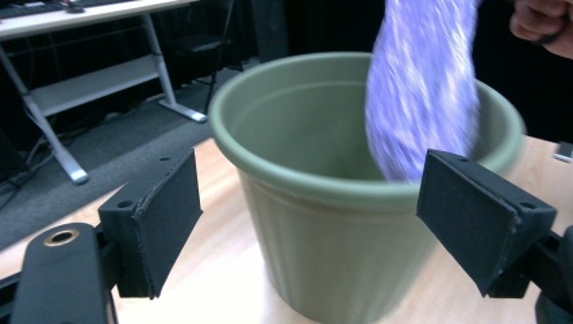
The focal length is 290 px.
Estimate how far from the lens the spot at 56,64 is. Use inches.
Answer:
65.1
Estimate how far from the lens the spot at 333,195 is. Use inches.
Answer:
5.7
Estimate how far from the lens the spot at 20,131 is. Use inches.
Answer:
61.1
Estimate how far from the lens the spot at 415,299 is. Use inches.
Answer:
11.7
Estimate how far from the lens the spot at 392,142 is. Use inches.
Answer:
7.6
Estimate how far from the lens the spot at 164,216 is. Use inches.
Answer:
3.0
